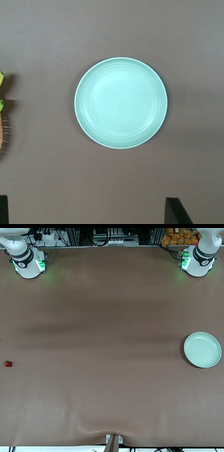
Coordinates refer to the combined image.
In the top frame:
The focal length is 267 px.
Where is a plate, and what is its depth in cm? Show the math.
Location: (120, 103)
Edge pixels: (74, 103), (168, 103)
Apparent size = 168 - 74 = 94 px
Physical size: about 20.1 cm
Distance from the camera = focal length * physical size / apparent size = 267 * 20.1 / 94 = 57.1 cm
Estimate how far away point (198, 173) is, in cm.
61.8
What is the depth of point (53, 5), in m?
0.562
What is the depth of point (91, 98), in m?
0.591
